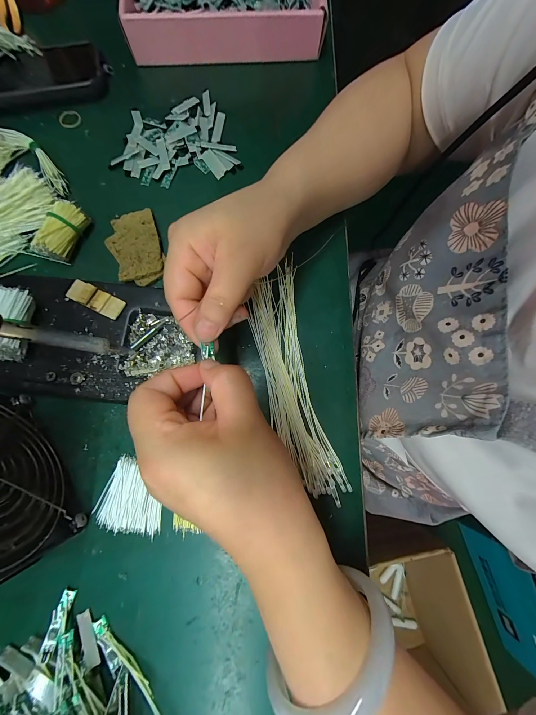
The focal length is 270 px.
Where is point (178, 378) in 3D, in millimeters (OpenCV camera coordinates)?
(-51, 12, 154)

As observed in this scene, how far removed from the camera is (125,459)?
8.35 inches

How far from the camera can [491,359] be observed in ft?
0.506

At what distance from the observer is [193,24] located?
0.281m

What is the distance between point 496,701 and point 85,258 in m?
1.257

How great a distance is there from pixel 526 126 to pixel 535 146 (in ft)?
0.120

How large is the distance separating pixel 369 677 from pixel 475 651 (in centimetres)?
107.2

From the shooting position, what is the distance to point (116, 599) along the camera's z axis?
7.67 inches

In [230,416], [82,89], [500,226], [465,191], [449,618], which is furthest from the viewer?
[449,618]

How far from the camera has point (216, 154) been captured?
276 millimetres

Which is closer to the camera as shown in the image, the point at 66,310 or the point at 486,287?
the point at 486,287

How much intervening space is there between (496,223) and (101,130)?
1.222ft

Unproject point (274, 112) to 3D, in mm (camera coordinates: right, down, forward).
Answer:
(8, -289, 317)

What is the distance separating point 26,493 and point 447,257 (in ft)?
1.050

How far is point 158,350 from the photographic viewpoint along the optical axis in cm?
22.8

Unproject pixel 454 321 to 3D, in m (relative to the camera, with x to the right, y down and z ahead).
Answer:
(0.121, -0.023, 0.174)

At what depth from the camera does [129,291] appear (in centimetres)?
23.5

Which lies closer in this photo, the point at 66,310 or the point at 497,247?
the point at 497,247

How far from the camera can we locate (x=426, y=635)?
0.801m

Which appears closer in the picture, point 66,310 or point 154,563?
point 154,563

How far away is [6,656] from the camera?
0.184m

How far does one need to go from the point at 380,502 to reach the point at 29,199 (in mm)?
513

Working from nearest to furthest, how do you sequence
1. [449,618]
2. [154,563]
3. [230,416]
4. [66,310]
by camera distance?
[230,416] < [154,563] < [66,310] < [449,618]
